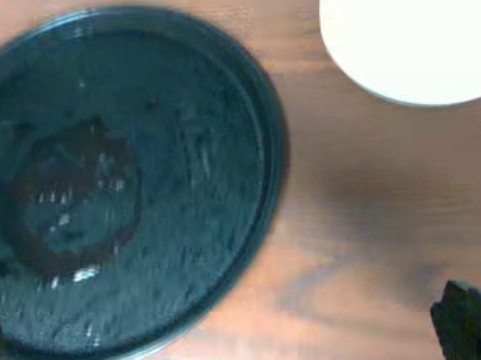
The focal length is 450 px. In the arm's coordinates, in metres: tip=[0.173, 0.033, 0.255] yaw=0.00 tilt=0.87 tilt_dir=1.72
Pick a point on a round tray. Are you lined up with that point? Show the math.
Round tray: at (95, 182)
Where the gripper would land, going straight down: (269, 355)
Offset right in the image: about -0.153 m
Offset up in the image: about 0.148 m
Image right, in the arm's axes = (cos(yaw), sin(yaw)) = (cos(0.00), sin(0.00)) = (1.000, 0.000)
Image up, in the arm's axes = (-sin(yaw), cos(yaw)) = (0.000, 1.000)
Move = offset right * image right + offset up * image up = -0.153 * (1.000, 0.000) + 0.148 * (0.000, 1.000) = (-0.153, 0.148) m
Target = tip + move = (0.173, 0.033) + (-0.153, 0.148) = (0.020, 0.181) m
Distance to move = sqrt((-0.153)^2 + 0.148^2) = 0.213 m
Lined up (within 0.02 m)? 0.213 >= 0.02, so no
